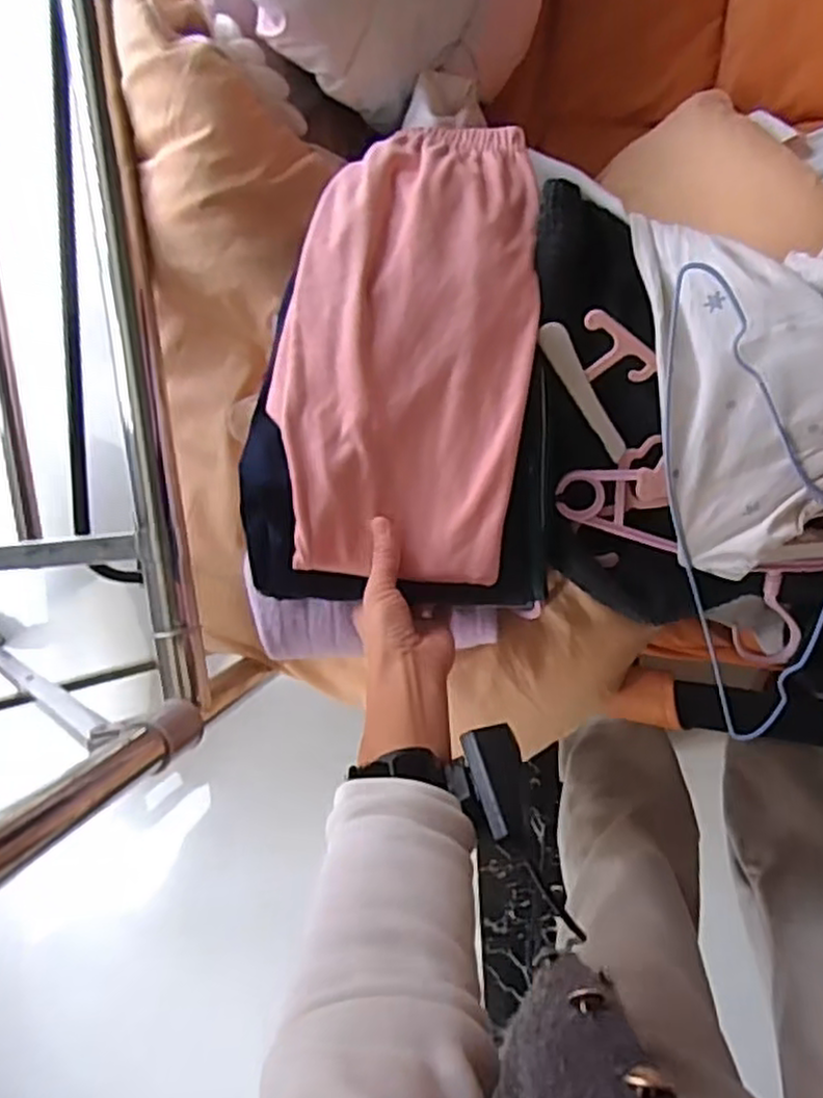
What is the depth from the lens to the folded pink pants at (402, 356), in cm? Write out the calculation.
Edge pixels: (413, 129), (365, 577)
Real size parallel to the image plane ~ 32.9 cm
Apparent size = sqrt((413 - 365)**2 + (577 - 129)**2) = 451 px
Focal length ~ 740 px
Depth = focal length * real size / apparent size = 740 * 32.9 / 451 = 54.0 cm
